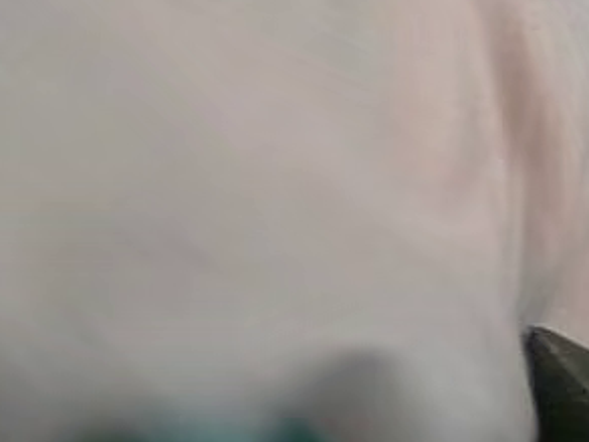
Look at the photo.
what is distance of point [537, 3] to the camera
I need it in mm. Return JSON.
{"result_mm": 115}

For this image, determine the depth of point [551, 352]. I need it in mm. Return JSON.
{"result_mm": 89}

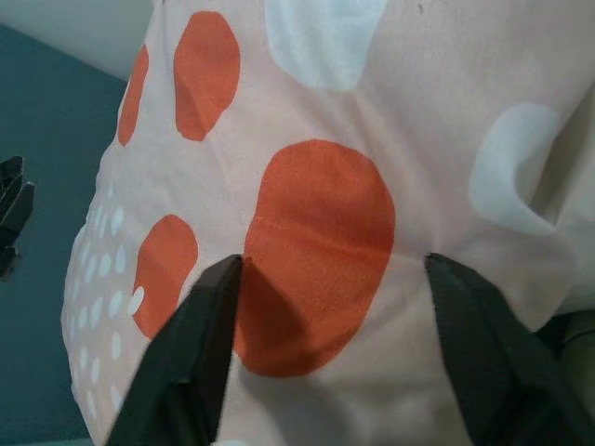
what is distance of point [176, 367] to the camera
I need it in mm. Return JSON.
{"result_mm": 69}

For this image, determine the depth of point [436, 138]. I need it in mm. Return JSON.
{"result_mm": 91}

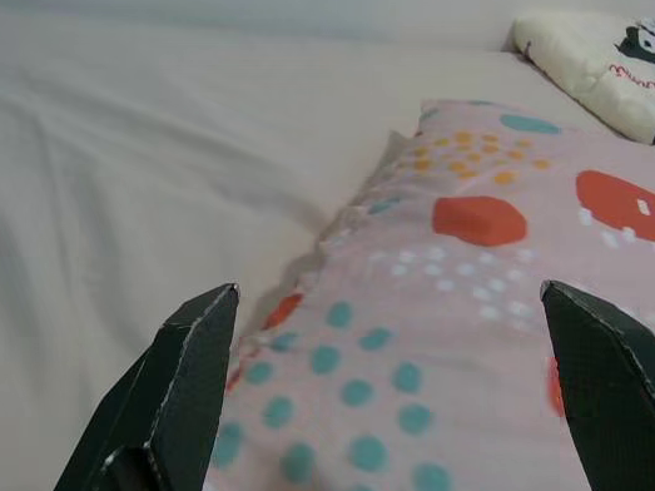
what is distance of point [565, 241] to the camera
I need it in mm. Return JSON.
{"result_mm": 291}

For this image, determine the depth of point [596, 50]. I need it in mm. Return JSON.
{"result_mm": 874}

